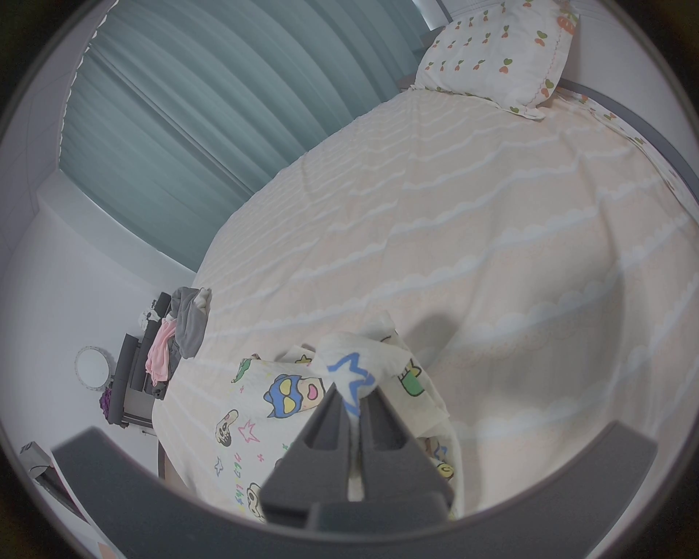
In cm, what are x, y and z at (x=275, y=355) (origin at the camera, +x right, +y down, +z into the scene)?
(-11.0, 11.3, 26.2)

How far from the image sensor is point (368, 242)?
0.265 metres

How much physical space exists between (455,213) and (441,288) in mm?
102

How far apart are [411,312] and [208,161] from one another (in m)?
1.745

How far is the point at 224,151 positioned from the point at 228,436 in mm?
1649

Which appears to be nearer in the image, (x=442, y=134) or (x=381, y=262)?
(x=381, y=262)

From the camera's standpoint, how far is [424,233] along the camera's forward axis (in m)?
0.217

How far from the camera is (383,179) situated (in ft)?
1.067

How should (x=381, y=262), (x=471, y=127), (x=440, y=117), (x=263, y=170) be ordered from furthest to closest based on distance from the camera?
1. (x=263, y=170)
2. (x=440, y=117)
3. (x=471, y=127)
4. (x=381, y=262)

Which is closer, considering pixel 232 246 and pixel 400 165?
pixel 400 165

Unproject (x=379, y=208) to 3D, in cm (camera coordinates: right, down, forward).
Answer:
(4.9, -11.5, 29.0)

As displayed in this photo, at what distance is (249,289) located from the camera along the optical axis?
0.419m

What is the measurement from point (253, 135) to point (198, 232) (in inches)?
48.47

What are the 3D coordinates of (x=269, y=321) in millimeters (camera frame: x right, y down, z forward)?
(-138, 71, 309)

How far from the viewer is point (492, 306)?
13.7 centimetres

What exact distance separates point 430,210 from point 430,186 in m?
0.053

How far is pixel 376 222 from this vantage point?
0.903 feet

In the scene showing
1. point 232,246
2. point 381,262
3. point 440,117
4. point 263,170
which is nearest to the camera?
point 381,262

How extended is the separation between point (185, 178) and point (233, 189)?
18.37 inches

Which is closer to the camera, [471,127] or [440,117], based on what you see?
[471,127]

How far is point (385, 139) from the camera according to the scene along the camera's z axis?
422 mm

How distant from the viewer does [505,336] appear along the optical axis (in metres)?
0.122

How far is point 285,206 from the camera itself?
0.571 m
